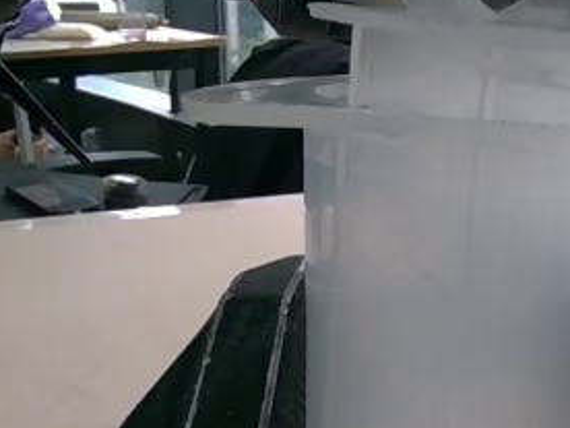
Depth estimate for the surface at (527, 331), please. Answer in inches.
About 3.1 in from the camera.
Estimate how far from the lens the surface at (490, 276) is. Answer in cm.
7.8 cm.
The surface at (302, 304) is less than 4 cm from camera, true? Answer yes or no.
no
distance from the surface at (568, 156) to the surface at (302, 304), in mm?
roughly 34 mm
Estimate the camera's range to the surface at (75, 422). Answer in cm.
Its depth is about 36.5 cm.
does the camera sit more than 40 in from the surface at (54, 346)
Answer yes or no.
no
